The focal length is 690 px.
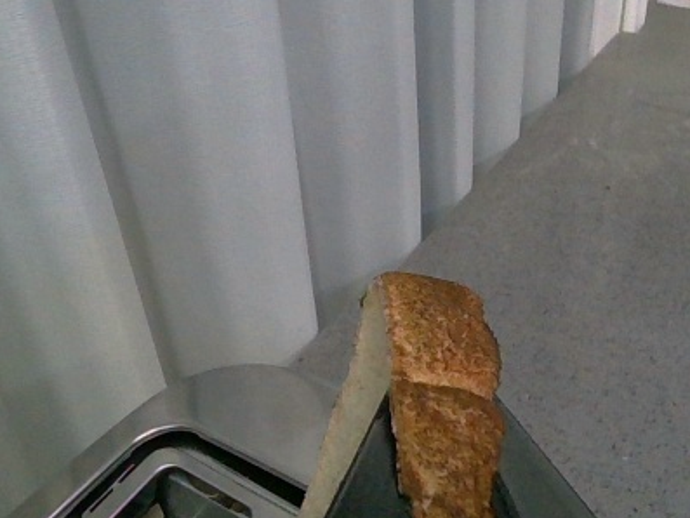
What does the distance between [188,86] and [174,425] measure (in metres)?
0.216

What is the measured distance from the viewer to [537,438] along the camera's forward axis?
0.431 metres

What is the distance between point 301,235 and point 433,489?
16.11 inches

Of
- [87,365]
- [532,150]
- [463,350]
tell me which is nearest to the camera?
[463,350]

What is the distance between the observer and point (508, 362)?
0.483 meters

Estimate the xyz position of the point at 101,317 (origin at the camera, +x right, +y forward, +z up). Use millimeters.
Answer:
(-125, 360, -30)

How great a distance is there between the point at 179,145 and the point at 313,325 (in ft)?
0.604

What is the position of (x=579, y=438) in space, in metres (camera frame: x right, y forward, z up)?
(0.144, 0.424, -0.110)

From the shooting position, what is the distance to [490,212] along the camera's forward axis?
63.2 cm

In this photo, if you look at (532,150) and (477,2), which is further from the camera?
(532,150)

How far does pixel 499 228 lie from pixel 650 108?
293 mm

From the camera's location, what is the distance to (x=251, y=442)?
0.762 ft

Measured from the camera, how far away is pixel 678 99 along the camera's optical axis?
2.517 feet

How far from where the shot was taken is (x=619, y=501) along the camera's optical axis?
0.387 meters

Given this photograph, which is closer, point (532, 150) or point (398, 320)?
point (398, 320)

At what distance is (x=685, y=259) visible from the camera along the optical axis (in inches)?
21.19

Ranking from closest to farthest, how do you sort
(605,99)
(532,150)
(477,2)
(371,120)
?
(371,120)
(477,2)
(532,150)
(605,99)

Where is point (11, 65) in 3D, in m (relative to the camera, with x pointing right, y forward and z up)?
(-0.139, 0.287, 0.081)

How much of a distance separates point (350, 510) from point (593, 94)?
827 mm

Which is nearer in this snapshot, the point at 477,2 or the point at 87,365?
the point at 87,365

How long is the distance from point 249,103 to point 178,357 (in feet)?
0.642

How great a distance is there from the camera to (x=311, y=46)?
48.1 cm

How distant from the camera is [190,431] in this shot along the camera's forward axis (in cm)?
24.1
